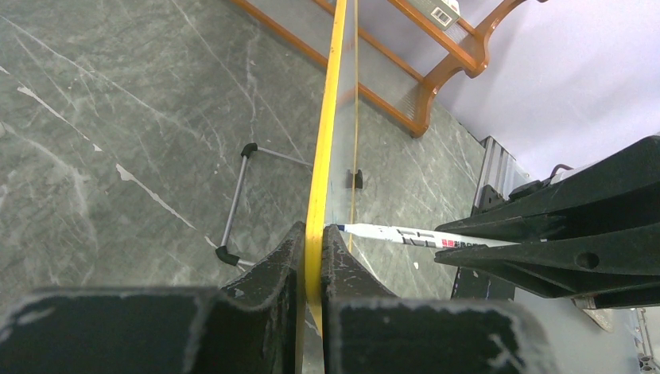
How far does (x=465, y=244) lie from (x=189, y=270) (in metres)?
0.255

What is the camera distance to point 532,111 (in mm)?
762

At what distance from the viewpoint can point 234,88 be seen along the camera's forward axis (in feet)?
1.545

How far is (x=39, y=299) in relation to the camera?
0.035 m

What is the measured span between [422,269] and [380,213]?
0.101 metres

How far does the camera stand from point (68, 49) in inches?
14.62

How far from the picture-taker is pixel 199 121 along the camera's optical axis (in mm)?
416

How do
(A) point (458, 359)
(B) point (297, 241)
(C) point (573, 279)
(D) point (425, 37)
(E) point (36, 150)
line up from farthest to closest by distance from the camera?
(D) point (425, 37) > (E) point (36, 150) > (C) point (573, 279) > (B) point (297, 241) > (A) point (458, 359)

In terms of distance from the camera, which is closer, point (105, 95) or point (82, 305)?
point (82, 305)

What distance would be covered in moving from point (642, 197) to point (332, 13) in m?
0.656

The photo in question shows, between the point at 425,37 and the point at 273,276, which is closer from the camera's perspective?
the point at 273,276

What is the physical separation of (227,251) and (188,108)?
0.183 m

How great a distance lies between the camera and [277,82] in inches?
20.57

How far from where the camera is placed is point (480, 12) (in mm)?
688

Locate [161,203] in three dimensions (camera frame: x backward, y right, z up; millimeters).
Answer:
(-347, -170, -17)

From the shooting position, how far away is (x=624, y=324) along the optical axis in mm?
748

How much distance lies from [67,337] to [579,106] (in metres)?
0.895

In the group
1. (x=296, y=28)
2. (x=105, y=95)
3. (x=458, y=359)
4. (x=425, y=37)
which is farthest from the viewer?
(x=425, y=37)

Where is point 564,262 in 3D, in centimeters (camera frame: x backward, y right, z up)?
(-17.0, 11.8, -3.8)

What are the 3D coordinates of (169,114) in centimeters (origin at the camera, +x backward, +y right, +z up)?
(-39.8, -18.6, 8.4)

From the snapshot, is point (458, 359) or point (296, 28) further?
point (296, 28)

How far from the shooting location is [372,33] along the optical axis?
751 mm

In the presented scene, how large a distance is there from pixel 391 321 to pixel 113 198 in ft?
1.183
